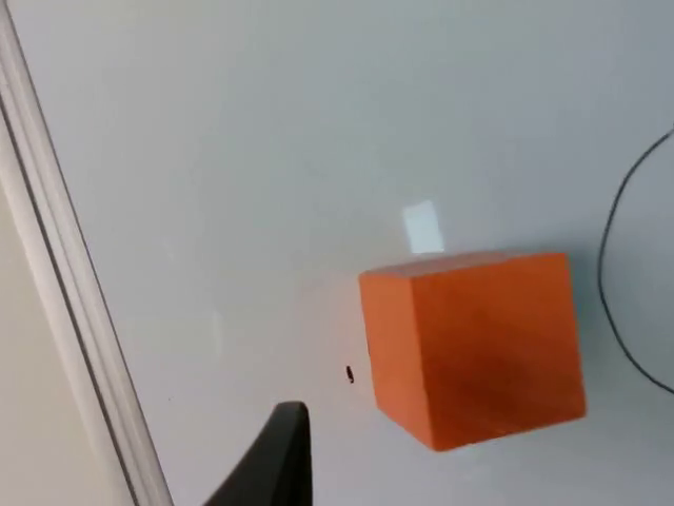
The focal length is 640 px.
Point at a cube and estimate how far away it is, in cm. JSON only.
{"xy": [475, 343], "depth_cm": 18.0}
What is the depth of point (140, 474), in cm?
20.9
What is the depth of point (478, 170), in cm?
24.3
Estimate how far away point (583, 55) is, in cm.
25.8
